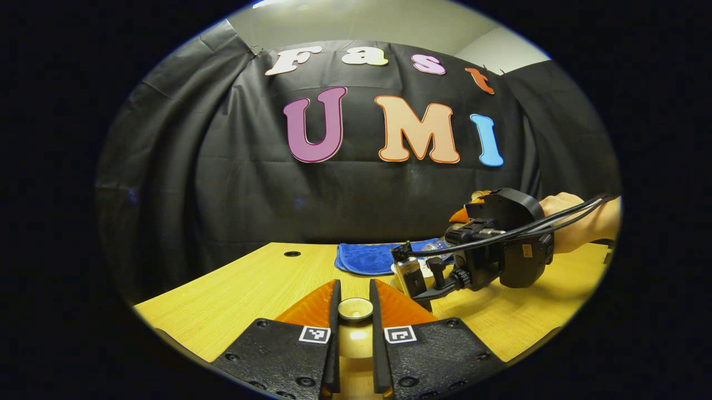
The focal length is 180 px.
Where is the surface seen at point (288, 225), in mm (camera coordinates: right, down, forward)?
(-247, 88, 632)

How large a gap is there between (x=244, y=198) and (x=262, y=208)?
0.095m

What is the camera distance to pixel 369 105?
60.4cm

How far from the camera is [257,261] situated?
41.9cm

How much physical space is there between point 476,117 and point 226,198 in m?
1.180

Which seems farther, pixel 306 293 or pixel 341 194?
pixel 341 194

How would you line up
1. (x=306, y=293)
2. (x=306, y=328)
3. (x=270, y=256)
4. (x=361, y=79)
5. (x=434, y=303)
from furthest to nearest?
(x=361, y=79)
(x=270, y=256)
(x=306, y=293)
(x=434, y=303)
(x=306, y=328)

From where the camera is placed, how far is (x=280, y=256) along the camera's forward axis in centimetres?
47.8

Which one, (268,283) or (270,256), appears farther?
(270,256)

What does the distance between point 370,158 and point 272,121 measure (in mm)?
443

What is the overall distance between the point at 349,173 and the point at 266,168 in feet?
1.054

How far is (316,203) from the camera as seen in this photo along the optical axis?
2.063 feet

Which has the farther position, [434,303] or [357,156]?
[357,156]

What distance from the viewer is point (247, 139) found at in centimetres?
59.6

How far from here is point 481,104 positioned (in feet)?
2.009

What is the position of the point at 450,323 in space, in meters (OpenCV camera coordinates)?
(0.050, 0.070, 0.062)

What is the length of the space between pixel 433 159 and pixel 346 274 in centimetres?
54.8

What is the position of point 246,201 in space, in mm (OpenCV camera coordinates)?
(-427, -12, 606)

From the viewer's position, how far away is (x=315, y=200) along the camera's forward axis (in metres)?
0.628

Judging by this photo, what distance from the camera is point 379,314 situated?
0.088 metres

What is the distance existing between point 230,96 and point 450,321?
1.016 metres

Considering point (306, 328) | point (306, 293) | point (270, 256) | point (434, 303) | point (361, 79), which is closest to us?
point (306, 328)

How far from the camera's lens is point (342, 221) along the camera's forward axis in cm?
63.5
